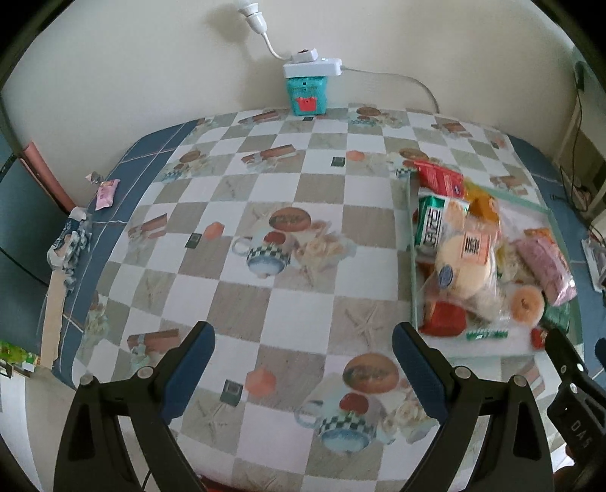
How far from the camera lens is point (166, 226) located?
0.322 meters

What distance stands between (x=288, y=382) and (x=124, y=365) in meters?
0.222

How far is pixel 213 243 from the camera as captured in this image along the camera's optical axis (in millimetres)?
291

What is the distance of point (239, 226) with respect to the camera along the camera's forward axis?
29.9 cm

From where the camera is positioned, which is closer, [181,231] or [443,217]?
[443,217]

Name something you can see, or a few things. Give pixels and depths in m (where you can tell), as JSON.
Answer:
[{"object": "white power strip", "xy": [313, 68], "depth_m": 0.341}, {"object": "pink wrapper", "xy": [105, 193]}]

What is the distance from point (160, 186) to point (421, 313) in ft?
1.565

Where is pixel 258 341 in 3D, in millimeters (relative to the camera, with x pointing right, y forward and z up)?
(-44, 222, -81)

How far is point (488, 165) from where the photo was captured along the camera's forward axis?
310 mm

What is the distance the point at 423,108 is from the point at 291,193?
42.5cm

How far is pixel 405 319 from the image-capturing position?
214 mm

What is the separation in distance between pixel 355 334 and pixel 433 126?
46.1 cm

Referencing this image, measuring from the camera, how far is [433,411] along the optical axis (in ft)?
0.200

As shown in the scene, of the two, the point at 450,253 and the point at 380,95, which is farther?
the point at 380,95

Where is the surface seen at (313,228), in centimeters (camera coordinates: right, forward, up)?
(1.4, 28.2, 3.9)

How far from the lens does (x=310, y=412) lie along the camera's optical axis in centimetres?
18.1

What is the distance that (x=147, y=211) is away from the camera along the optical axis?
0.351m
